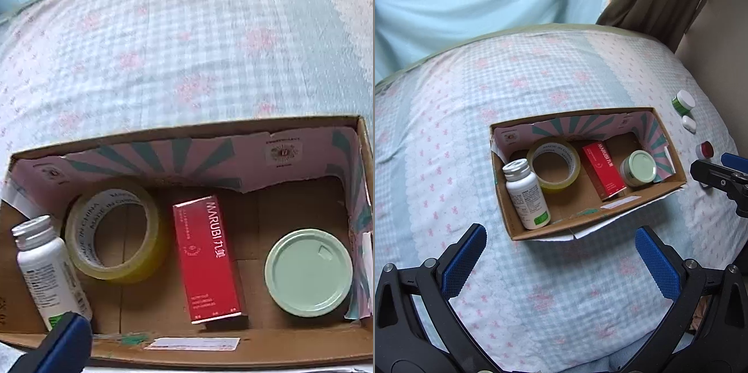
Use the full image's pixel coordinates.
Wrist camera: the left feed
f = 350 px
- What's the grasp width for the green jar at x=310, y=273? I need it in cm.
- approximately 6.6 cm
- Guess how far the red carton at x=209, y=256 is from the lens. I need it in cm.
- approximately 26.6 cm
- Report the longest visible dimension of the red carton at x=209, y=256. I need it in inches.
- approximately 4.0 in
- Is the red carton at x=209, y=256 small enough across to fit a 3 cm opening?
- no
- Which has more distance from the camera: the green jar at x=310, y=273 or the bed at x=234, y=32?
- the bed
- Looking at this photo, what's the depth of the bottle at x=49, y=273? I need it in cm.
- approximately 25.4 cm
